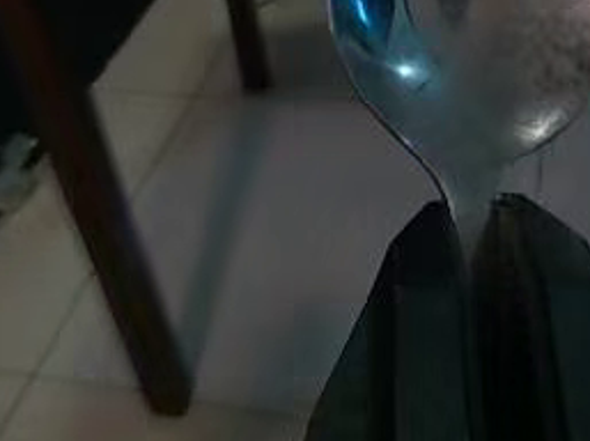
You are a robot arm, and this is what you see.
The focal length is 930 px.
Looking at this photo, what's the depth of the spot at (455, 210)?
The spot at (455, 210) sits about 112 mm away.
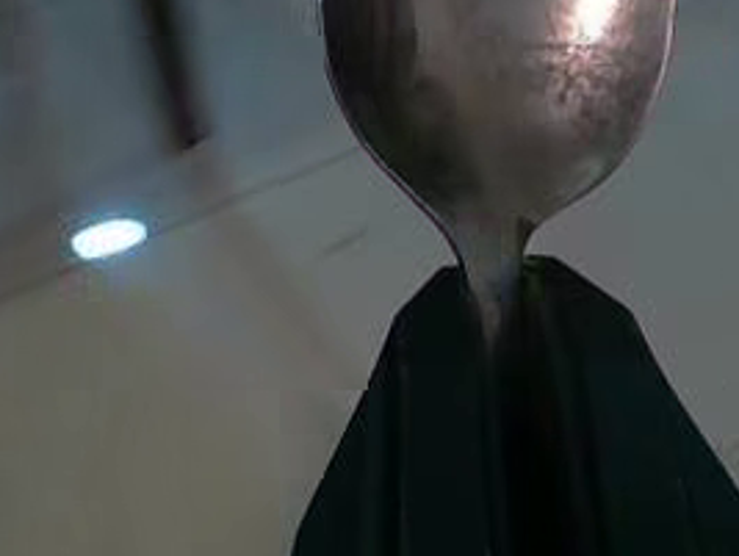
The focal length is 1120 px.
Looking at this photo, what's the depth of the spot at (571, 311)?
The spot at (571, 311) sits about 90 mm away.
